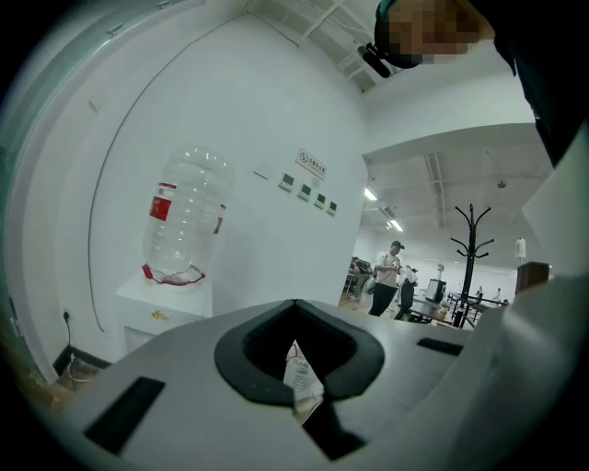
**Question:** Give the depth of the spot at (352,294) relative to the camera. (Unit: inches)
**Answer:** Somewhere near 177.6 inches.

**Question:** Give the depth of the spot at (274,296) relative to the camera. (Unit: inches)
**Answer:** Somewhere near 29.7 inches.

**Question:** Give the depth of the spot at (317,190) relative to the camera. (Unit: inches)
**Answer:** Somewhere near 35.8 inches.

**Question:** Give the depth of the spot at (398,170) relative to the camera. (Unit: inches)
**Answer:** Somewhere near 114.2 inches.

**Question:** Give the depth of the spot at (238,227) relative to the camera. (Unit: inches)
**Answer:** Somewhere near 25.2 inches.

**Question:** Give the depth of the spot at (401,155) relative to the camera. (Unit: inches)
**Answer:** Somewhere near 40.4 inches.

